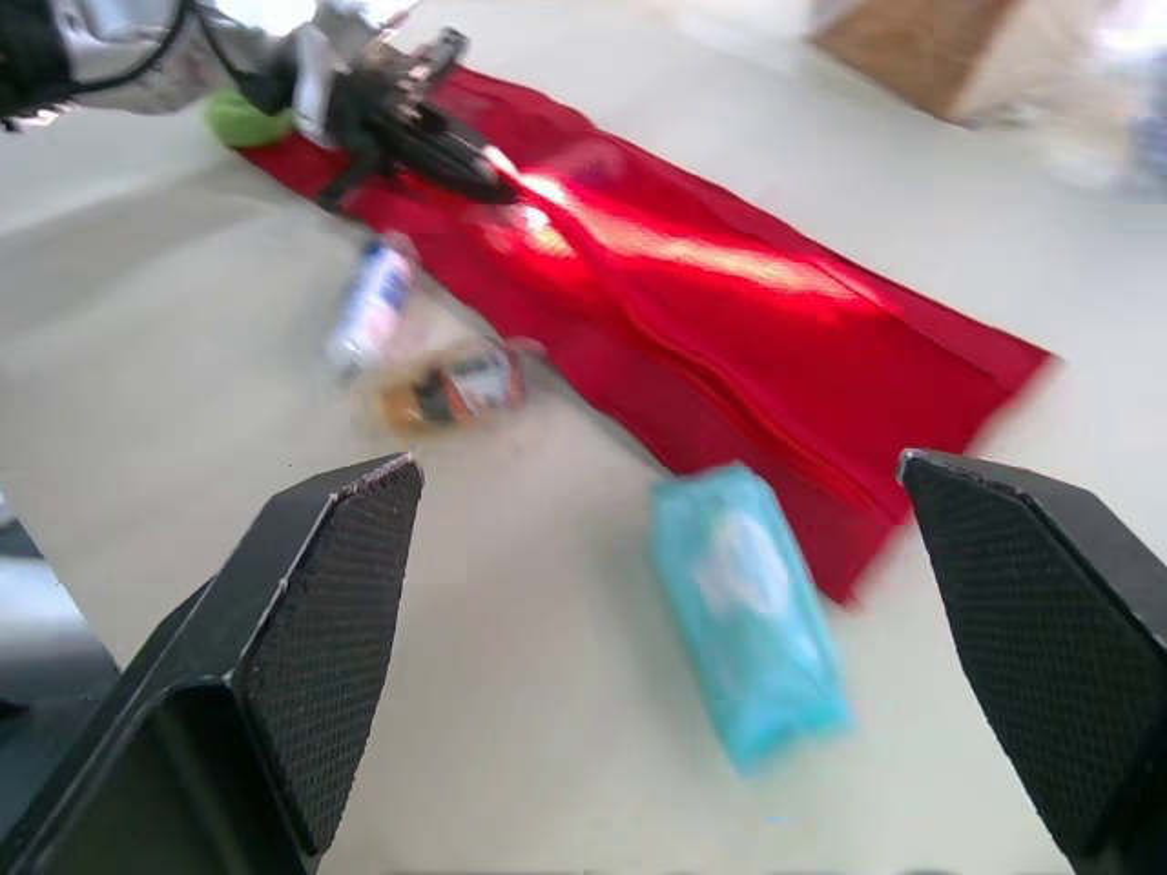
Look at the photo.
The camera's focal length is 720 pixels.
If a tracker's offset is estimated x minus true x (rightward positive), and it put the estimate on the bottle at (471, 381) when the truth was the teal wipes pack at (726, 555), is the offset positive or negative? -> negative
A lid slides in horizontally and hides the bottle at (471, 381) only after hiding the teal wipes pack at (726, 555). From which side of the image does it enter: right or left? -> right
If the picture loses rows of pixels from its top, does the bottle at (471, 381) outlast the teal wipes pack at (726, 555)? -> no
